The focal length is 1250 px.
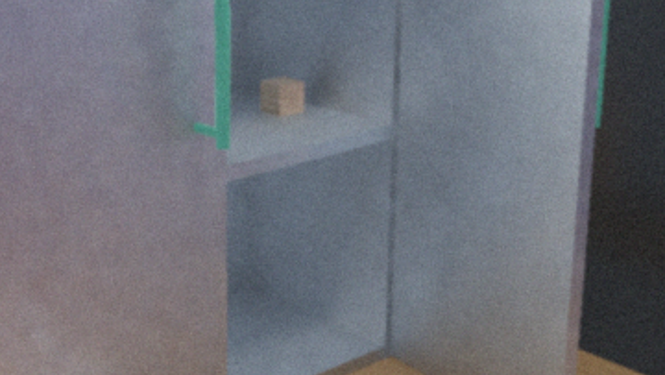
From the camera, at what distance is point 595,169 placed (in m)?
1.39

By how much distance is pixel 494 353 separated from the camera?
1101 millimetres

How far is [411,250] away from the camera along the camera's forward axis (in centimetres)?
117.1

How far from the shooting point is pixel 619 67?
1.34 m

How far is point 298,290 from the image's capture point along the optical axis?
1289 millimetres

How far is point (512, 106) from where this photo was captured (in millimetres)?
1032

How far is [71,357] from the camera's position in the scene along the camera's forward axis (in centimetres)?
92.1

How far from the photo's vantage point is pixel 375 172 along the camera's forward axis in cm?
117.8

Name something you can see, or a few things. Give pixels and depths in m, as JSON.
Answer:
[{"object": "block", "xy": [281, 96], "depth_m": 1.170}]
